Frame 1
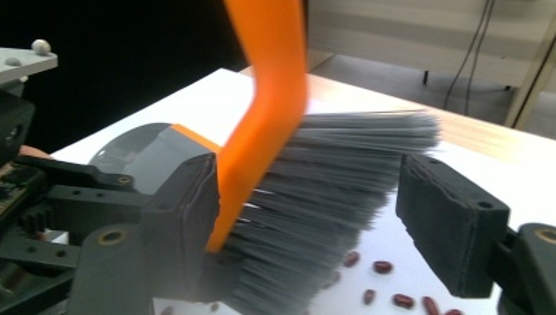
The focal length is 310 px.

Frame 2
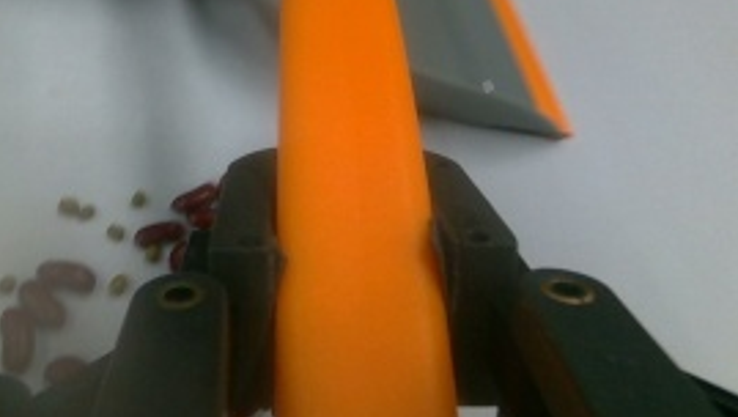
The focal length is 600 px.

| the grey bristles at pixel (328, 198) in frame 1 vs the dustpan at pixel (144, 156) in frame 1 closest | The grey bristles |
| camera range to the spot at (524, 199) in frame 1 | 28 centimeters |
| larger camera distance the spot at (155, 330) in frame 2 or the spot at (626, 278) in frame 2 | The spot at (626, 278) in frame 2 |
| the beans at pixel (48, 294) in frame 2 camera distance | 15 centimeters |
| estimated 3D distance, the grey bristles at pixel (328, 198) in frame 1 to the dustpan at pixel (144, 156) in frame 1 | 31 centimeters |
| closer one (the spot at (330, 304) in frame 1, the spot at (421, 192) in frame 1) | The spot at (421, 192) in frame 1 |
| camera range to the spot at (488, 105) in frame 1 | 149 centimeters |
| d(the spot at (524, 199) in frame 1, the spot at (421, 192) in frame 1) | 27 centimeters |
